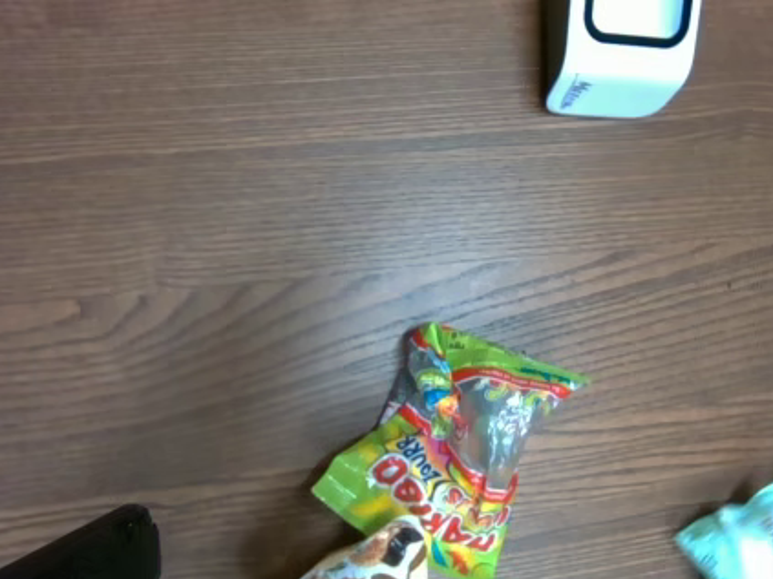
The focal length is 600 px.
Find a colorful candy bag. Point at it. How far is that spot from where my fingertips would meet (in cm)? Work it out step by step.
Where the fingertips would meet: pixel (458, 540), depth ≈ 9.5 cm
Colorful candy bag: pixel (430, 468), depth ≈ 36.8 cm
Ahead = object depth - fingertip depth = 36.8 - 9.5 = 27.3 cm
Right of the fingertips ≈ -2.0 cm
Down from the fingertips ≈ 5.2 cm
Total distance = sqrt(ahead^2 + right^2 + down^2) = sqrt(27.3^2 + (-2.0)^2 + 5.2^2) = 27.9 cm
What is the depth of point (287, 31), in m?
0.401
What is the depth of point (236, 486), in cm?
38.3
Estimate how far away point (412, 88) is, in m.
0.416
